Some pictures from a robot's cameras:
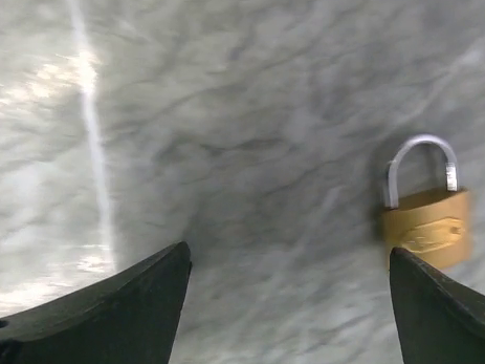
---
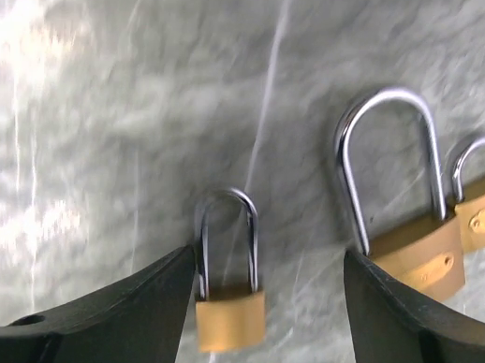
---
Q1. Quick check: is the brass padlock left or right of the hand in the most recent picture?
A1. right

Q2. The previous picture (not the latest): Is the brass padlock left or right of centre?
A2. right

